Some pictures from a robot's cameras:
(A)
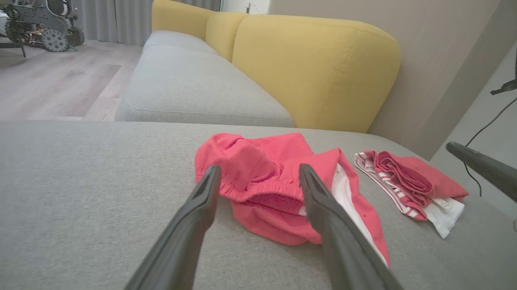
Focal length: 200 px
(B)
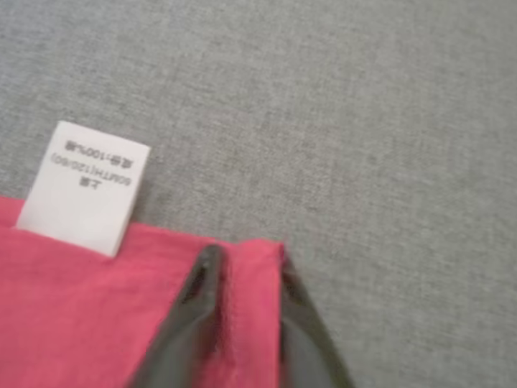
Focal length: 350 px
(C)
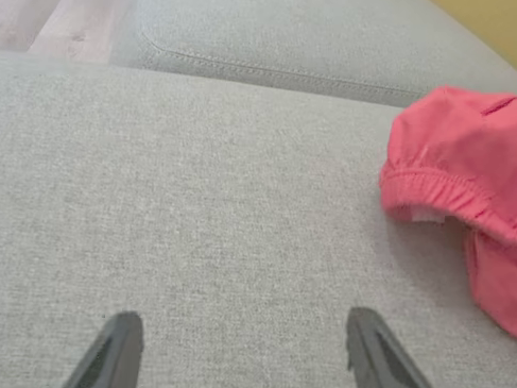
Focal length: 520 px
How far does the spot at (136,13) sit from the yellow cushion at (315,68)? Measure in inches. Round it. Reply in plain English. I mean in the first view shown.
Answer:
They're about 128 in apart.
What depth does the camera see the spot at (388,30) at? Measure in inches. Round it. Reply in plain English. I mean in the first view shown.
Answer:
About 30 in from the camera.
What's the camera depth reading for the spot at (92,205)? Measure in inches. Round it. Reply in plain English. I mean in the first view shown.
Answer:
8 in or so.
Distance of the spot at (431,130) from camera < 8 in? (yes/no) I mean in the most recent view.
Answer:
No.
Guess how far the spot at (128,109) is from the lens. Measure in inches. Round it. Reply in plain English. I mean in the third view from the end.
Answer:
The spot at (128,109) sits about 20 in away.
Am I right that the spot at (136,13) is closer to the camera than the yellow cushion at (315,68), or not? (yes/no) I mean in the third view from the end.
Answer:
No.
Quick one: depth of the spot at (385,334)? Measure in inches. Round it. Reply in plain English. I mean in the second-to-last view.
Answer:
Approximately 4 in.
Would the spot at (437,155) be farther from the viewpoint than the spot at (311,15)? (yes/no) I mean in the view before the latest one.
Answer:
No.
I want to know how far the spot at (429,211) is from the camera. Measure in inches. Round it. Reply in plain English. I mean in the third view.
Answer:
It's 9 in away.
